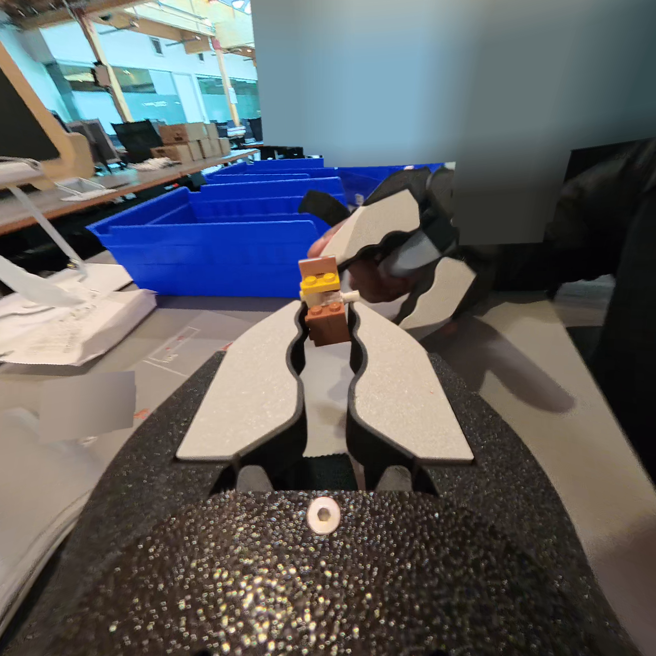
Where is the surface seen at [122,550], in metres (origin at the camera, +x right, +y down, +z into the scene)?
(-0.036, 0.039, 0.048)

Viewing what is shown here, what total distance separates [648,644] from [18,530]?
0.960ft

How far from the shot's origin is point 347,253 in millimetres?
150

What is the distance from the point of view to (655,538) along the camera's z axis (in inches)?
5.60

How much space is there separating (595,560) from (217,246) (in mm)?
379

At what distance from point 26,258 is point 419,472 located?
197.9 centimetres

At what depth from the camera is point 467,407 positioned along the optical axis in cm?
7.4

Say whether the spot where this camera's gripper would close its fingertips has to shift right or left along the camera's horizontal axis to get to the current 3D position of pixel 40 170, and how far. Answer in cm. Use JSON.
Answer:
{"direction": "left", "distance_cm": 41.7}

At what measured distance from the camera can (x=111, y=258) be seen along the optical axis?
534 mm

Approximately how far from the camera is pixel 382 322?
0.109 m

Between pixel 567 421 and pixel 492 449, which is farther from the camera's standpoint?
pixel 567 421

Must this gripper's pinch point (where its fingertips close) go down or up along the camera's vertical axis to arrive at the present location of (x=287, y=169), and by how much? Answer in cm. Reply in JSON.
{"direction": "up", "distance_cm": 45.2}

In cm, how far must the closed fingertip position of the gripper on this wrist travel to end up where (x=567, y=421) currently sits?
19.5

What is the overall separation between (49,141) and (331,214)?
1.548 feet

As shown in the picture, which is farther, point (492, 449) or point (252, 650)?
point (492, 449)

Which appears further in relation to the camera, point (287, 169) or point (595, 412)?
point (287, 169)

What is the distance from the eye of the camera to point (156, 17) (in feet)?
16.155

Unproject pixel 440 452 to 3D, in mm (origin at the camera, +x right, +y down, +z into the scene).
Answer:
(26, 29, 63)

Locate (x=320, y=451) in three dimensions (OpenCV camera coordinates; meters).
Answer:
(-0.005, 0.087, 0.194)

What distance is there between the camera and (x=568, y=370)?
23.0 centimetres

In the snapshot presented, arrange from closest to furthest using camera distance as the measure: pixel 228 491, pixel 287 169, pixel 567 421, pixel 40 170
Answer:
pixel 228 491, pixel 567 421, pixel 40 170, pixel 287 169

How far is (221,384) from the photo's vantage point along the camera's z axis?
0.264 feet

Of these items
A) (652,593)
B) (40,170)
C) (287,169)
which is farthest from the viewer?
(287,169)

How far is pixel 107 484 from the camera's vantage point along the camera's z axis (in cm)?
5.7

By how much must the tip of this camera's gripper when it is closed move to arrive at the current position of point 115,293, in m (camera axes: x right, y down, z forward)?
(-0.265, -0.032, 0.202)

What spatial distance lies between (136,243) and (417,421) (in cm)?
38.5
